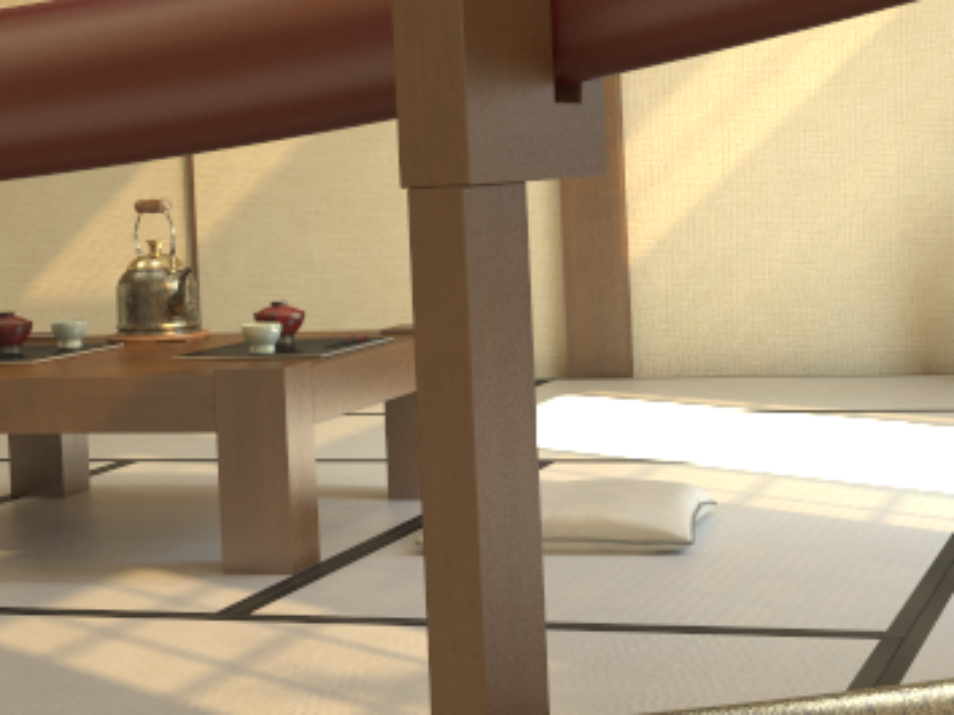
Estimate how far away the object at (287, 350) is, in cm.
456.2
